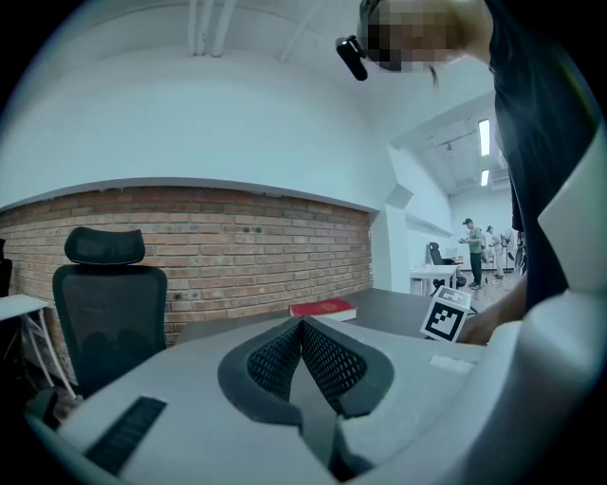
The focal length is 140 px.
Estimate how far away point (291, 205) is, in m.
0.98
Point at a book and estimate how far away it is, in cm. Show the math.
Position in the image: (322, 308)
Edges: (289, 309), (356, 309)
Size in the image = 356 - 289 = 67 px
Actual size: about 29.9 cm
Distance from the camera = focal length * actual size / size in the image = 140 * 29.9 / 67 = 62.5 cm
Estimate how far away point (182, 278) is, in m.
0.62
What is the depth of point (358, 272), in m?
1.23
